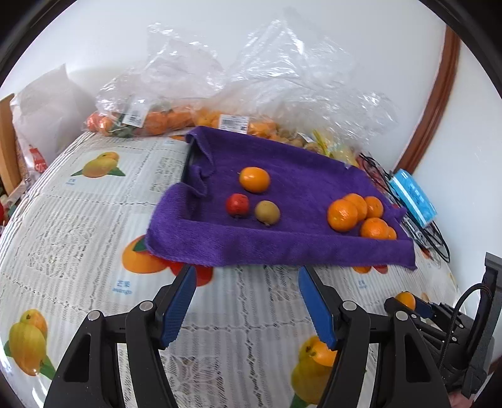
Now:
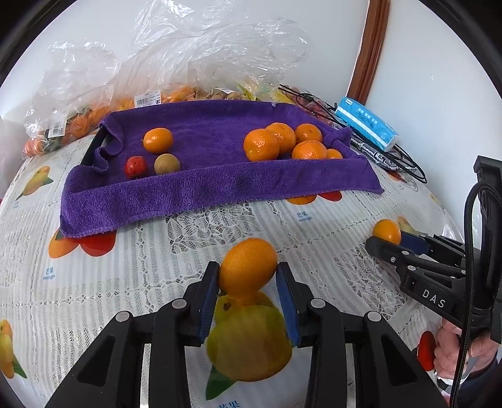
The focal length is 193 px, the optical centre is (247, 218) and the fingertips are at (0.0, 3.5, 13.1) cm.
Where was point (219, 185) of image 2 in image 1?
[319, 251]
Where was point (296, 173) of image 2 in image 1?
[368, 250]
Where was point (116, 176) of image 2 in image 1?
[210, 203]
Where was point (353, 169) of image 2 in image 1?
[402, 249]
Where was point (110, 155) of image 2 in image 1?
[202, 176]
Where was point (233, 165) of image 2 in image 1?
[333, 236]
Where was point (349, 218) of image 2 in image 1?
[390, 290]
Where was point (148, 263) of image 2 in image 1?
[248, 304]
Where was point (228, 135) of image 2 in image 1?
[310, 191]
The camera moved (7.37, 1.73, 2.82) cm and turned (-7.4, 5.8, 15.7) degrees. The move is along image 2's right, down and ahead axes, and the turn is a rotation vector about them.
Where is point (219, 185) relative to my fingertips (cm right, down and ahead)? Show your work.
Same point in image 1: (319, 251)
Lens distortion: small
Without the rotation = (319, 251) rotated by (7.4, -5.8, -15.7) degrees = (300, 208)
Shift in x = 300 - 219 = 81 px
Pixels from centre = 300 - 247 = 53 px
Depth = (focal length × move right - pixels from centre × move ahead) / shift = (193 × 7.37 - 53 × 2.82) / 81 = (1422.41 - 149.46) / 81 = 1272.95 / 81 = 15.7 cm
Right of the camera = (x - centre x) × depth / focal length = (219 - 247) × 15.7 / 193 = -2.3 cm
Down from the camera = (y - centre y) × depth / focal length = (185 - 218) × 15.7 / 193 = -2.7 cm
Offset = (right, down, depth) - fingertips = (-2.3, -2.7, 15.7) - (0.0, 3.5, 13.1) = (-2.3, -6.2, 2.6) cm
Between the fingers? no
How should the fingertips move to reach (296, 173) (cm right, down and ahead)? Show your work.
Same point in image 1: (368, 250)
Lens distortion: too large to triangulate
Estimated depth ≈ 17.6 cm
Right of the camera ≈ 4.7 cm
Down from the camera ≈ -4.2 cm
Offset = (right, down, depth) - fingertips = (4.7, -4.2, 17.6) - (0.0, 3.5, 13.1) = (4.7, -7.7, 4.5) cm
Between the fingers? no
